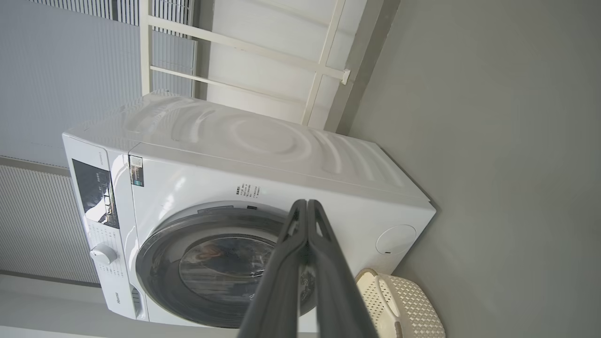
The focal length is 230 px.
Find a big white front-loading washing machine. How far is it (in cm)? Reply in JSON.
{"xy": [195, 169], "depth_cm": 41.8}
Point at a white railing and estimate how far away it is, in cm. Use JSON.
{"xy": [149, 20], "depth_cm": 86.0}
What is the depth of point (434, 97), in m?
0.638
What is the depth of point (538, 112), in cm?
37.7
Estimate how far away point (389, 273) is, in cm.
62.6
